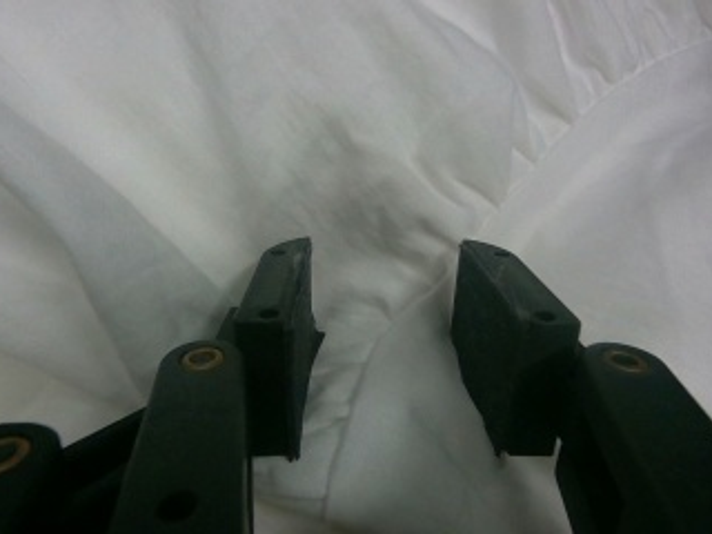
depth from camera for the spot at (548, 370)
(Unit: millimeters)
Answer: 76
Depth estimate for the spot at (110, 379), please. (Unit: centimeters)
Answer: 9.9
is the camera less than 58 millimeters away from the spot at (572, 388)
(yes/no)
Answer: No.
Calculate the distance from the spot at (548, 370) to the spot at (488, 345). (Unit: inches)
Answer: 0.5
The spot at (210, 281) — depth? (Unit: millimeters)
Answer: 112
